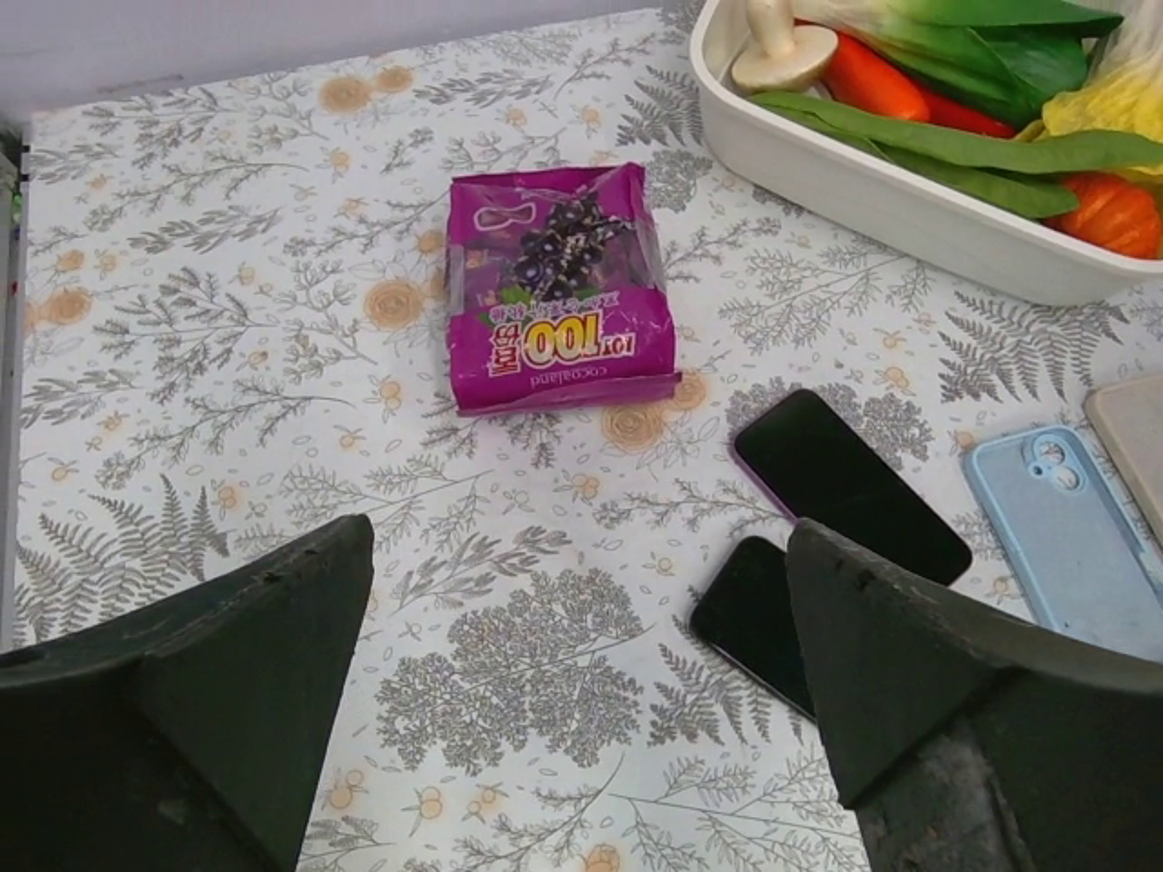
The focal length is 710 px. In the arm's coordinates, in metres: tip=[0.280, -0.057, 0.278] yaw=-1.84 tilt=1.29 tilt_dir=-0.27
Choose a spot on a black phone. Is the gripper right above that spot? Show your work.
Black phone: pixel (805, 455)
Spot straight below the gripper: (574, 673)
Gap right in the image ≈ 0.141 m
Gap up in the image ≈ 0.130 m
Image right, in the arm's axes = (cos(yaw), sin(yaw)) = (cos(-1.84), sin(-1.84)) = (-0.266, -0.964)
Image up, in the arm's axes = (-sin(yaw), cos(yaw)) = (0.964, -0.266)
Move = gap right * image right + gap up * image up = 0.141 * (-0.266, -0.964) + 0.130 * (0.964, -0.266) = (0.088, -0.171) m
New position = tip + move = (0.280, -0.057) + (0.088, -0.171) = (0.368, -0.228) m
Distance to move = sqrt(0.088^2 + (-0.171)^2) = 0.192 m
Lined up (within 0.02 m)? 0.192 >= 0.02, so no
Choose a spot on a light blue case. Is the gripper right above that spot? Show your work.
Light blue case: pixel (1087, 573)
Spot straight below the gripper: (574, 673)
Gap right in the image ≈ 0.304 m
Gap up in the image ≈ 0.059 m
Image right, in the arm's axes = (cos(yaw), sin(yaw)) = (cos(-1.84), sin(-1.84)) = (-0.266, -0.964)
Image up, in the arm's axes = (-sin(yaw), cos(yaw)) = (0.964, -0.266)
Move = gap right * image right + gap up * image up = 0.304 * (-0.266, -0.964) + 0.059 * (0.964, -0.266) = (-0.024, -0.309) m
New position = tip + move = (0.280, -0.057) + (-0.024, -0.309) = (0.256, -0.366) m
Distance to move = sqrt((-0.024)^2 + (-0.309)^2) = 0.310 m
Lined up (within 0.02 m)? 0.310 >= 0.02, so no
